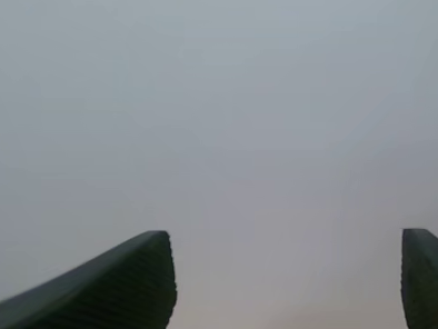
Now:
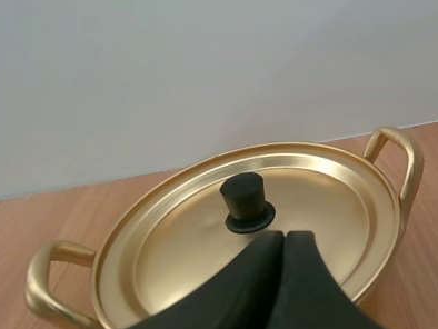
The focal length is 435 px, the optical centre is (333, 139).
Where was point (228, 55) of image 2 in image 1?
[300, 251]
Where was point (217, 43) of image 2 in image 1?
[293, 241]
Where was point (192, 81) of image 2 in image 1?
[264, 268]
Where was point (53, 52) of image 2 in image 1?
[156, 227]
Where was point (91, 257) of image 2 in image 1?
out of view
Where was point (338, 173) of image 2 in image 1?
out of view
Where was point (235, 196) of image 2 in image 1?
out of view
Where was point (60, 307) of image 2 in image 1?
out of view
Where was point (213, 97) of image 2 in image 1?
[279, 284]
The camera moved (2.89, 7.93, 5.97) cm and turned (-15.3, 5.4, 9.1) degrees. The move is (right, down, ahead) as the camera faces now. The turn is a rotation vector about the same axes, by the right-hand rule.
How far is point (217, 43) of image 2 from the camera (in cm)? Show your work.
Match in image 1: (293, 241)
Lens distortion: small
With the camera's turn undone = (293, 241) rotated by (15.3, -5.4, -9.1) degrees = (260, 132)
Shift in y = 132 - 43 = 89 px
Pixels from centre = 132 - 139 = -7 px
Depth = (focal length × move down - pixels from centre × move ahead) / shift = (435 × 7.93 - (-7) × 5.97) / 89 = (3449.55 - (-41.79)) / 89 = 3491.34 / 89 = 39.2 cm
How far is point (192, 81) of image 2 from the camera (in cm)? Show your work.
Match in image 1: (264, 268)
Lens distortion: small
With the camera's turn undone = (264, 268) rotated by (15.3, -5.4, -9.1) degrees = (237, 162)
Shift in y = 162 - 81 = 81 px
Pixels from centre = 162 - 139 = 23 px
Depth = (focal length × move down - pixels from centre × move ahead) / shift = (435 × 7.93 - 23 × 5.97) / 81 = (3449.55 - 137.31) / 81 = 3312.24 / 81 = 40.9 cm
